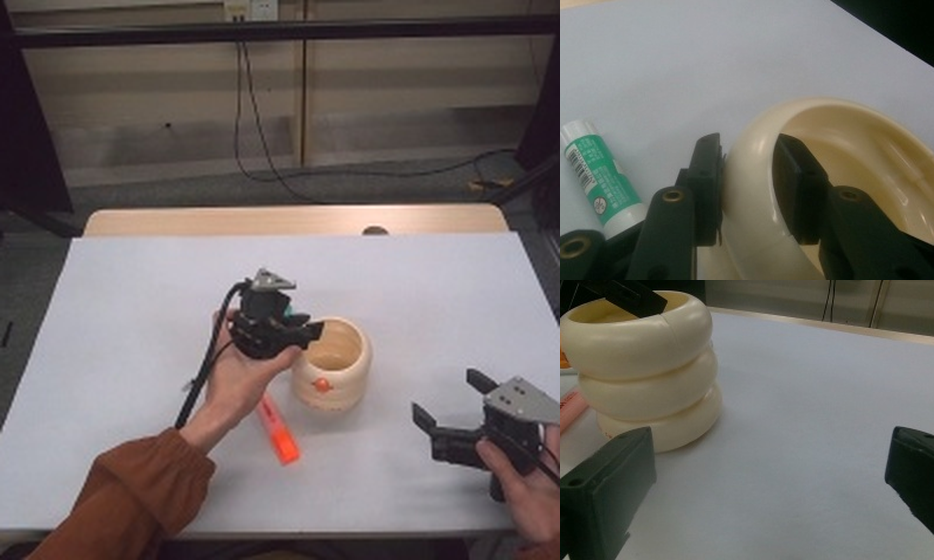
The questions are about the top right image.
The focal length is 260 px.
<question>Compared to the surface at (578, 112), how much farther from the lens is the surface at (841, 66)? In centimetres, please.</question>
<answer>14.2 cm</answer>
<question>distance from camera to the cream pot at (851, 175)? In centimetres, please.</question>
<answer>14.5 cm</answer>
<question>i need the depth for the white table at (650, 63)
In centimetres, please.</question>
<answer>23.8 cm</answer>
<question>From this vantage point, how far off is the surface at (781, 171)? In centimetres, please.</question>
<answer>8.7 cm</answer>
